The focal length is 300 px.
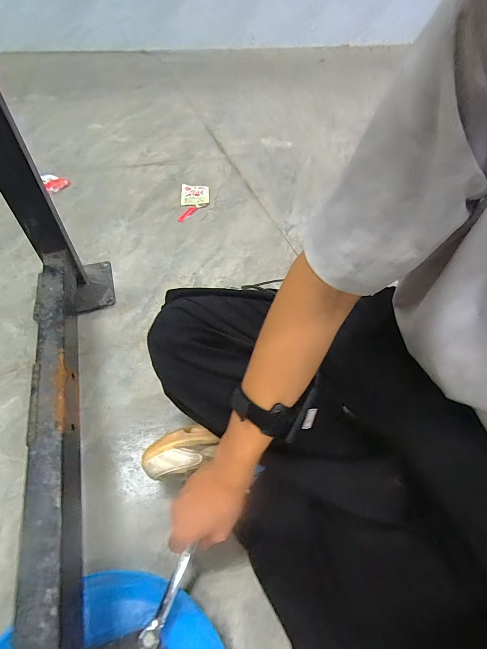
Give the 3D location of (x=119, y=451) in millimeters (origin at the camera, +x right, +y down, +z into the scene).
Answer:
(-197, 201, 483)

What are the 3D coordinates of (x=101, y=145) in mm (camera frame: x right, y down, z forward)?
(-567, -716, 1212)

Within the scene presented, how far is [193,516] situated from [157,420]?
211 millimetres

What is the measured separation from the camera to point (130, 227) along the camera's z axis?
34.46 inches

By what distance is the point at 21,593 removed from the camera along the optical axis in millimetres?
280

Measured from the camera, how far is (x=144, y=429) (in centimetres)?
50.6

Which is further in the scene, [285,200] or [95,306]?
[285,200]

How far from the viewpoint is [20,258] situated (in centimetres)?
75.8

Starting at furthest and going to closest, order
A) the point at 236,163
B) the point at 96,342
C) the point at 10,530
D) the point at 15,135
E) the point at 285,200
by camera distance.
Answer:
the point at 236,163 → the point at 285,200 → the point at 96,342 → the point at 15,135 → the point at 10,530

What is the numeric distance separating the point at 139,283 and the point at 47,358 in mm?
325

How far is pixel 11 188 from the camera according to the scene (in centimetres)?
51.2

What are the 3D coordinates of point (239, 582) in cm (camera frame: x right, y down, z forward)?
(-0.5, 32.8, 38.7)

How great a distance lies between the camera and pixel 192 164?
1159 mm

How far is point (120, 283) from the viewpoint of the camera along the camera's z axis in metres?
0.72

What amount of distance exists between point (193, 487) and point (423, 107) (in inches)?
15.52

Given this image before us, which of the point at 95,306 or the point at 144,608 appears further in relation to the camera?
the point at 95,306

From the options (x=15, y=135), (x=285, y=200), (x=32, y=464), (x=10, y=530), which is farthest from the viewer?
(x=285, y=200)

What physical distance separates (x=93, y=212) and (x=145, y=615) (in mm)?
915

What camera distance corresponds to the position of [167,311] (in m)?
0.39

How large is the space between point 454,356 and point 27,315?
0.76 m

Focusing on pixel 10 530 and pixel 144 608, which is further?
pixel 10 530

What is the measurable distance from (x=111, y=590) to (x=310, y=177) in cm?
120.0

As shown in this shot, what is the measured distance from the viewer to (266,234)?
86.4 cm
